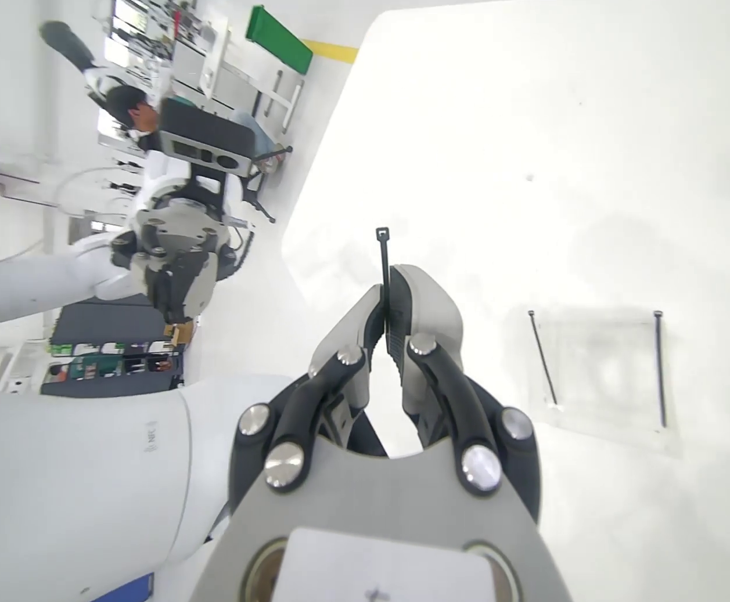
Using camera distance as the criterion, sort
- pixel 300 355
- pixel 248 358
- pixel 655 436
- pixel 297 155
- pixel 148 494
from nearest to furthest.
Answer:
pixel 655 436 < pixel 148 494 < pixel 300 355 < pixel 297 155 < pixel 248 358

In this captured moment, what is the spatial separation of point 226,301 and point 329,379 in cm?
363.8

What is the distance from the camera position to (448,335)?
0.302 ft

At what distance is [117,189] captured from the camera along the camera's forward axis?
495.2cm

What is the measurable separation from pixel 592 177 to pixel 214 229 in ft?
1.265

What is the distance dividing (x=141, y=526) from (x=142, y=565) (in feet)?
0.210

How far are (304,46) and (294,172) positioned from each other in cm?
101.1

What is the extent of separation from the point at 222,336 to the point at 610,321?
3.615m

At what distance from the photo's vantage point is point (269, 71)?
2.674m

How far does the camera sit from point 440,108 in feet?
1.205

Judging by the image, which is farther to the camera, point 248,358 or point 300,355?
point 248,358

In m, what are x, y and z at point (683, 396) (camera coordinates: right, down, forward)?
(0.246, 0.073, 0.186)

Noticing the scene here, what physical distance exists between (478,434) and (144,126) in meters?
2.627

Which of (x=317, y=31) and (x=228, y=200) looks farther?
(x=317, y=31)

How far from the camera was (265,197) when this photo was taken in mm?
2622

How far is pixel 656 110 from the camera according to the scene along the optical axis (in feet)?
0.641

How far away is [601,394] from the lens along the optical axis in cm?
22.3

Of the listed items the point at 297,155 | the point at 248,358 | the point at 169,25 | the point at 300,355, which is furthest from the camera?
the point at 169,25

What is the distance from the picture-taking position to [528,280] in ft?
0.882

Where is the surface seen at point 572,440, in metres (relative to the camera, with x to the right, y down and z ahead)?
(0.195, 0.129, 0.237)

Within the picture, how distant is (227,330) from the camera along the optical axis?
315.1cm

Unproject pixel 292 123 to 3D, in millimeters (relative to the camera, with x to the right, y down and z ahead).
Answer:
(-650, -1633, 2300)

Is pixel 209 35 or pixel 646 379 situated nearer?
pixel 646 379
